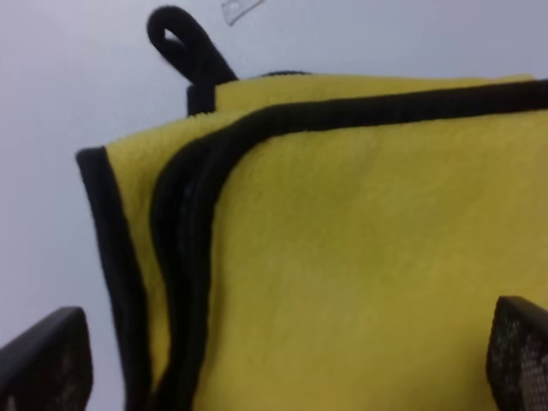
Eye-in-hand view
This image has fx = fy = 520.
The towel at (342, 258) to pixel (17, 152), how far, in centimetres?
12.9 cm
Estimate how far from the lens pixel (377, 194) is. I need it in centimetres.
17.6 cm
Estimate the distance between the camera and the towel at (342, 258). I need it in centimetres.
17.5 cm
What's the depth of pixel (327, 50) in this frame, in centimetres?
20.0 cm
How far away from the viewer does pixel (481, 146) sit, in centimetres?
17.4 cm
